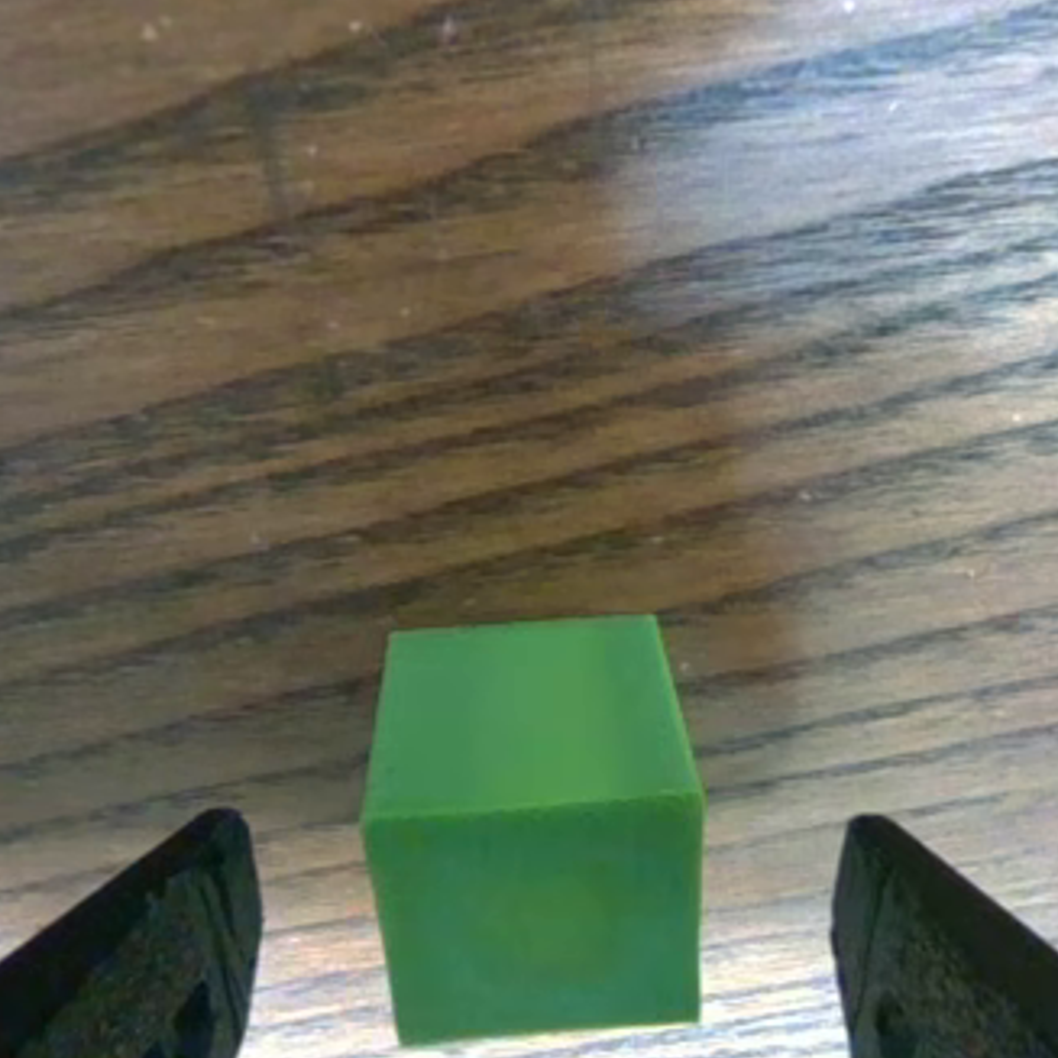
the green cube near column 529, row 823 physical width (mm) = 26
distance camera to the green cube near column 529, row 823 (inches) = 3
